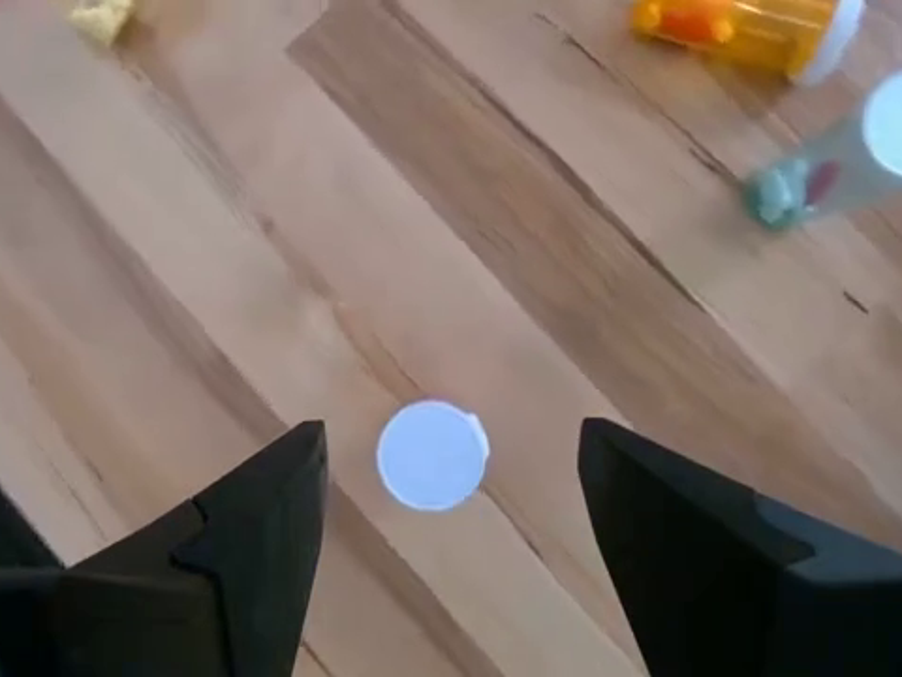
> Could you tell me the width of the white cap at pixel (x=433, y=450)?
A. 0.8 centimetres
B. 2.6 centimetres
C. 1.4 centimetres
B. 2.6 centimetres
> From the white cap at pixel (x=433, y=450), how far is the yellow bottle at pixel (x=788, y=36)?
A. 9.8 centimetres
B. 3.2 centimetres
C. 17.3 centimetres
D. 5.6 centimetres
C. 17.3 centimetres
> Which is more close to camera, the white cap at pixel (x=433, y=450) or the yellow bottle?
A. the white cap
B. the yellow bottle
A. the white cap
